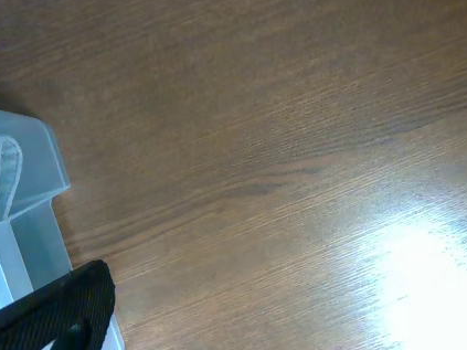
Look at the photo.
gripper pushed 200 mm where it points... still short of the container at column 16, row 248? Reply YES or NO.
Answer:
NO
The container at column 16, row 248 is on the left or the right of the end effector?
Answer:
left
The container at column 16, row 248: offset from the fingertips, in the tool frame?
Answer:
159 mm to the left, 69 mm down, 94 mm forward
